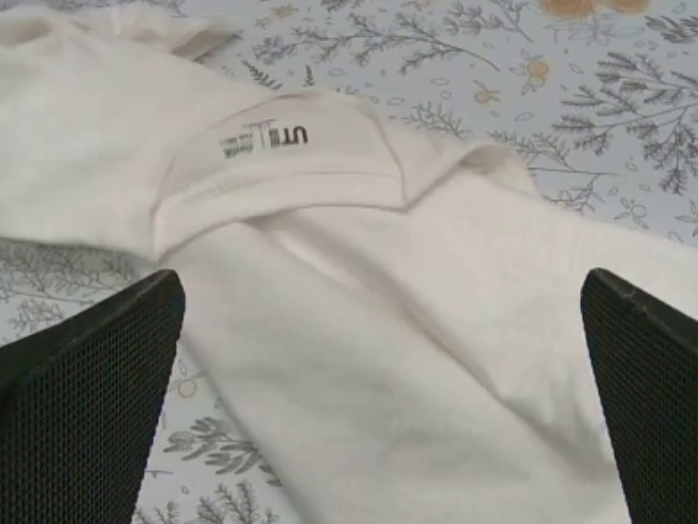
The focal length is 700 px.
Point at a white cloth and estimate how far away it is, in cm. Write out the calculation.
Pixel: (380, 271)
Endpoints: (304, 513), (487, 144)
Apparent span = sqrt((487 - 304)**2 + (513 - 144)**2) = 412 px
True span ~ 22.0 cm
Distance from the camera = focal length * true span / apparent span = 700 * 22.0 / 412 = 37.4 cm
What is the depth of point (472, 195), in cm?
39.2
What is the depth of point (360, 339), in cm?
36.2
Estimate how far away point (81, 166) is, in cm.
39.2
